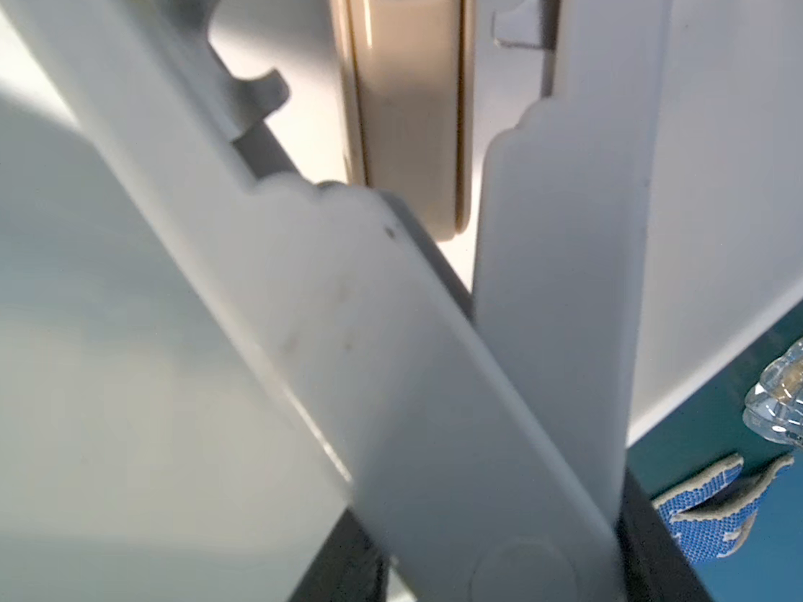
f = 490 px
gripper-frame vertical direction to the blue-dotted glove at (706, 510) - down
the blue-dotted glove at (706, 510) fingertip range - 35.0cm
